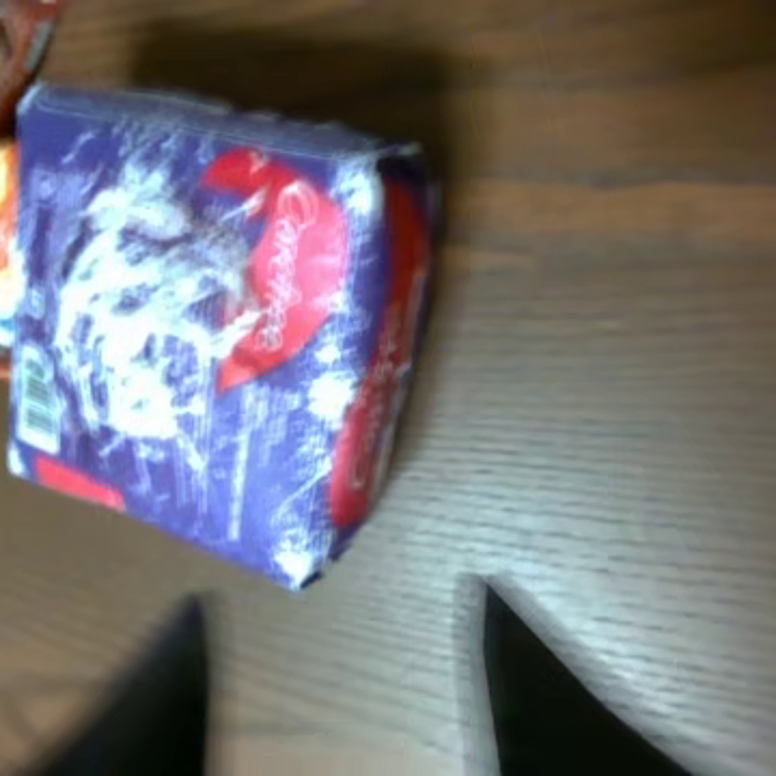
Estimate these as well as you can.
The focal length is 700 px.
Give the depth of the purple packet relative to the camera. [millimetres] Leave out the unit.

174

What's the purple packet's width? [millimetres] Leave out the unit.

119

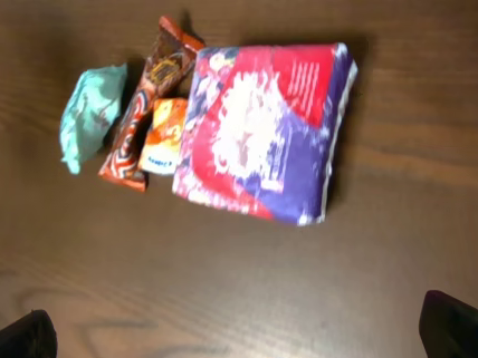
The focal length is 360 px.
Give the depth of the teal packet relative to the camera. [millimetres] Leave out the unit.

368

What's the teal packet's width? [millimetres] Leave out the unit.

47

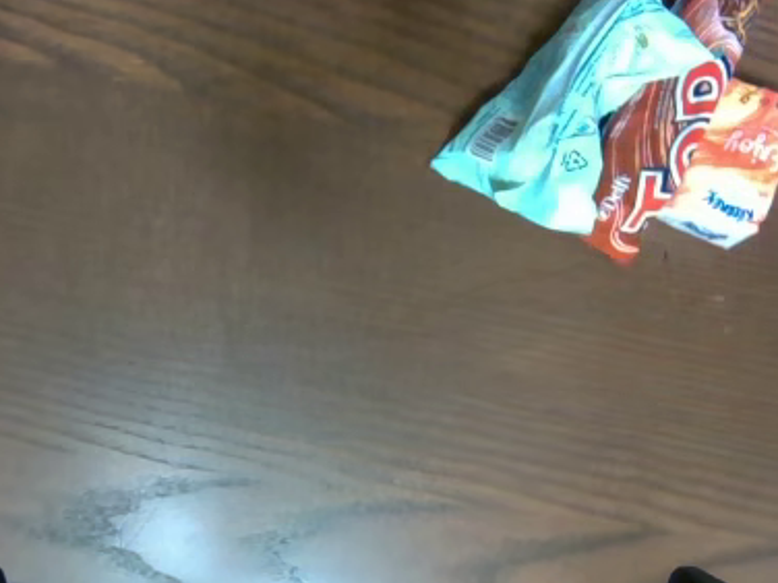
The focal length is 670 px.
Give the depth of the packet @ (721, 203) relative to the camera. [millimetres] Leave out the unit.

314

